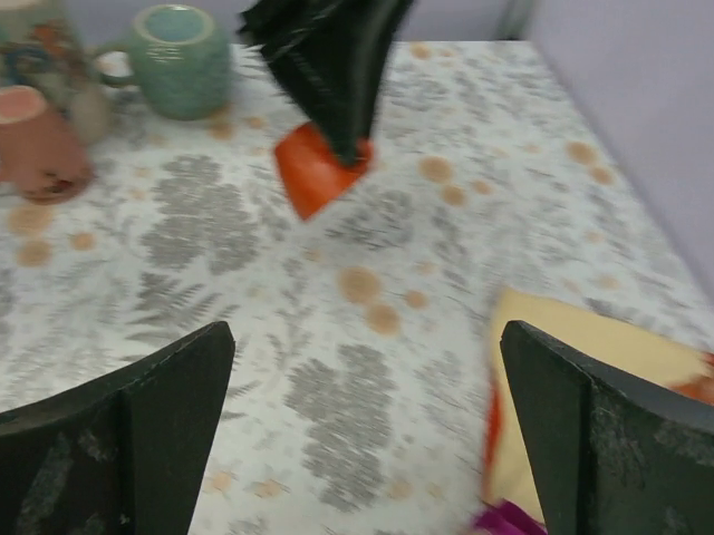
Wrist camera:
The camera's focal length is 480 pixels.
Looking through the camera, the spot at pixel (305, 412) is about 37.7 cm away.
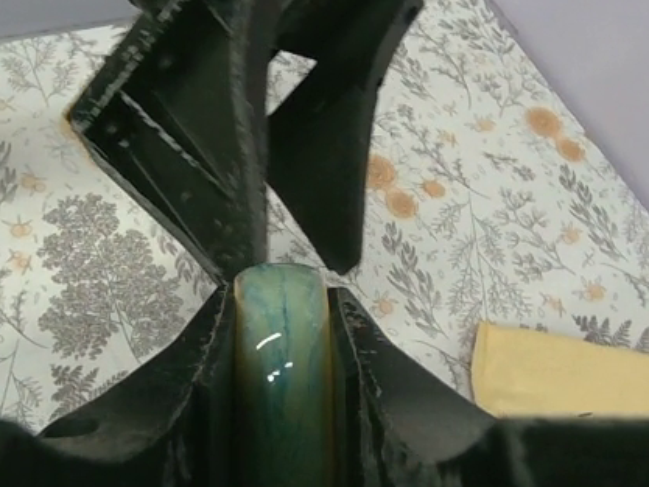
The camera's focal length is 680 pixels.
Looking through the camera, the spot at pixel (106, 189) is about 55.8 cm away.
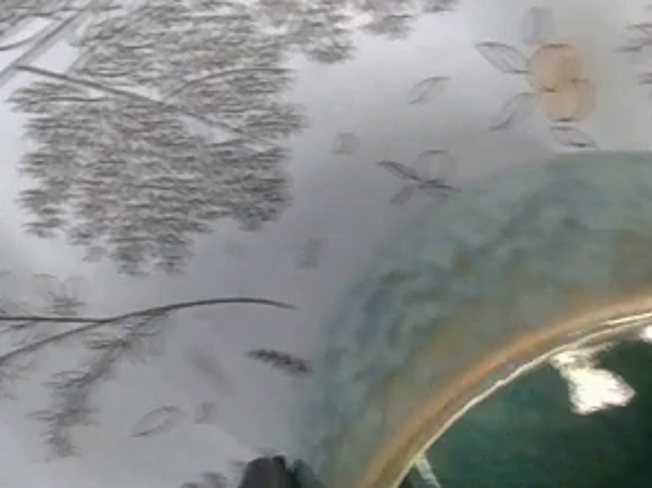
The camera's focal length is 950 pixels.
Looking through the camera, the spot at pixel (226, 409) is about 18.5 cm away.
